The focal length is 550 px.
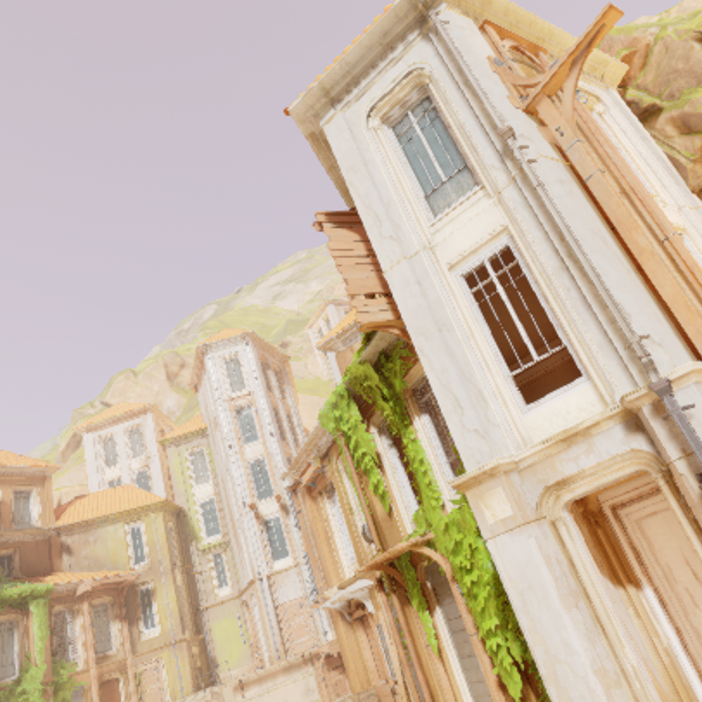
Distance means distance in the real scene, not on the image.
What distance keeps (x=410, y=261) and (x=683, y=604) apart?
23.4 ft

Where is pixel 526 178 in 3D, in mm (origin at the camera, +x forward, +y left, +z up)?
(8480, -2758, 2696)

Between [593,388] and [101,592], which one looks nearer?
[593,388]

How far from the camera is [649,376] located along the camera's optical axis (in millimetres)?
6544

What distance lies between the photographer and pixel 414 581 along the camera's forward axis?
13.6m

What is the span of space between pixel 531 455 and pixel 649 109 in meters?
9.94

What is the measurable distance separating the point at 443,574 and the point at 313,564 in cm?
871

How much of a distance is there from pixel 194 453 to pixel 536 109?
126ft

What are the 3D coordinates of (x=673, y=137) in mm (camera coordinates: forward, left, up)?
(12038, -7278, 4819)

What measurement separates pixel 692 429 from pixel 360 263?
8.00 meters

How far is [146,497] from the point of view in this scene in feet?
123

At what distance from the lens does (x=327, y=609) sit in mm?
19412

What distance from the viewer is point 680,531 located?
28.8ft

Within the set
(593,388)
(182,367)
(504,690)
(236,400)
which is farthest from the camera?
(182,367)

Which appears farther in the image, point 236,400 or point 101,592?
point 236,400

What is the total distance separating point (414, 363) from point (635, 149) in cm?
692

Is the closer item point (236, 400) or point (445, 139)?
point (445, 139)

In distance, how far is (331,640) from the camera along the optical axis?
28.8m

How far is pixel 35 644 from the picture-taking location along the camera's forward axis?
2882 centimetres

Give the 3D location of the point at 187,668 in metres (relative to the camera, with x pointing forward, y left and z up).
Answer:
(32.73, 9.35, -18.31)

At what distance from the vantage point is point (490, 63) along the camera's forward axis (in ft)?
31.1

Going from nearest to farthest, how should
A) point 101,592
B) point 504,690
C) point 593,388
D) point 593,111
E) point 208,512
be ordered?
point 593,388, point 504,690, point 593,111, point 101,592, point 208,512

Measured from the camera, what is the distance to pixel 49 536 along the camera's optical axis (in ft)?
113
